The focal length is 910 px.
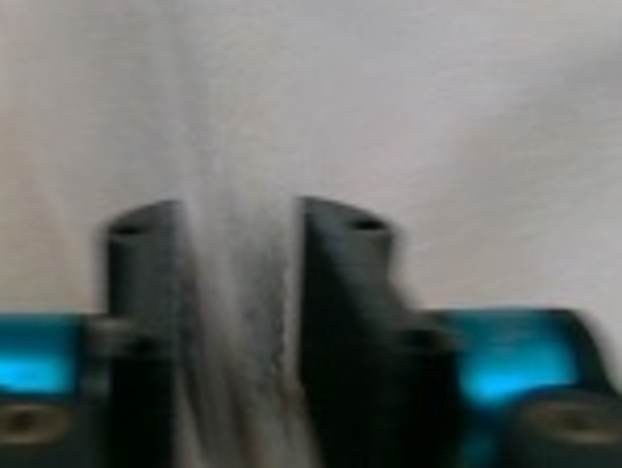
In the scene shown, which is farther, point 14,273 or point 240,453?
point 14,273

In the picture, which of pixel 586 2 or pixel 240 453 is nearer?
pixel 240 453

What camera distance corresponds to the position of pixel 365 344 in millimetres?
85

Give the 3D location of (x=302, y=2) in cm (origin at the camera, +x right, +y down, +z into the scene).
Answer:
(-0.2, -4.3, 17.3)

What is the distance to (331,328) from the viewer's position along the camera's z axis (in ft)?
0.309

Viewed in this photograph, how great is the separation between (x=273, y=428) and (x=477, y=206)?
57mm

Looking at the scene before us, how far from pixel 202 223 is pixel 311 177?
0.073ft

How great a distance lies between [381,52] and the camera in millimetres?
171

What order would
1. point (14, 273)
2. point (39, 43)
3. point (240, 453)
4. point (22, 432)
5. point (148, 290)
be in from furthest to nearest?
1. point (39, 43)
2. point (14, 273)
3. point (240, 453)
4. point (148, 290)
5. point (22, 432)

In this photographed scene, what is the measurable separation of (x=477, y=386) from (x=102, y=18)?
11.4cm

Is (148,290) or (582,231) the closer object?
(148,290)

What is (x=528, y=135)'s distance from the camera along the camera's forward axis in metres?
0.165

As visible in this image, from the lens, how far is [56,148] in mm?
156

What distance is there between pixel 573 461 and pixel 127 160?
0.102 meters

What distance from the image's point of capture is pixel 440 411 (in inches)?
3.20

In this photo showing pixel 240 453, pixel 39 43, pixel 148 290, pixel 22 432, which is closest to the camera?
pixel 22 432

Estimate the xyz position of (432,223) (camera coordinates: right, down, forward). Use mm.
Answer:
(19, -2, 153)

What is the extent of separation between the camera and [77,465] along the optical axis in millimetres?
60

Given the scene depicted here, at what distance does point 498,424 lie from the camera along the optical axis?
75 mm

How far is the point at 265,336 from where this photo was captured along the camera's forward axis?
13.0 cm

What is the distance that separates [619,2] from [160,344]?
0.135 metres

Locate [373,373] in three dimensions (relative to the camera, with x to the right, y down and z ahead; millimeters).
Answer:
(5, 12, 82)

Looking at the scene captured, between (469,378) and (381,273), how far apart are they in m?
0.016
